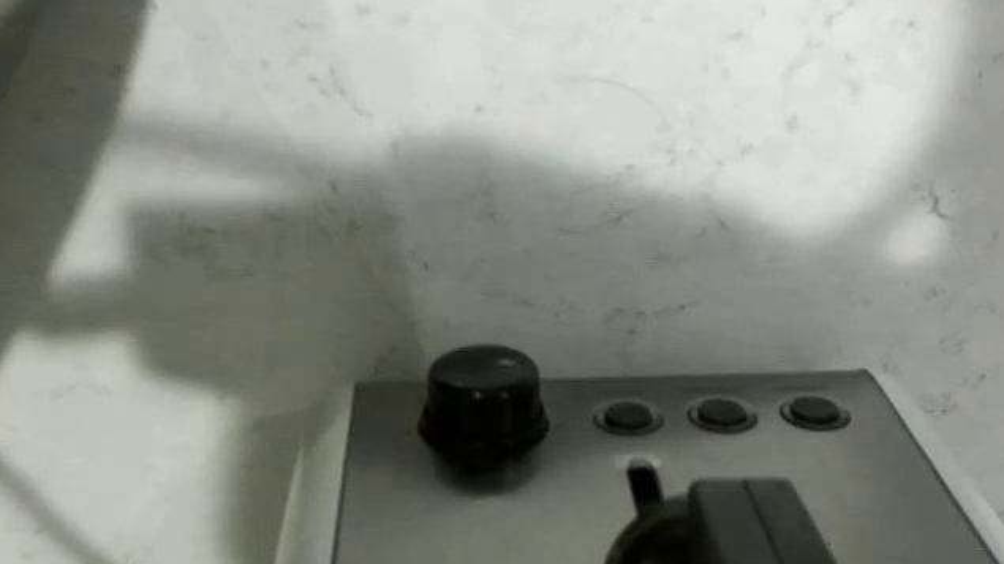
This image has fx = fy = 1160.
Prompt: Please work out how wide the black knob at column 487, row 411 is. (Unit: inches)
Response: 1

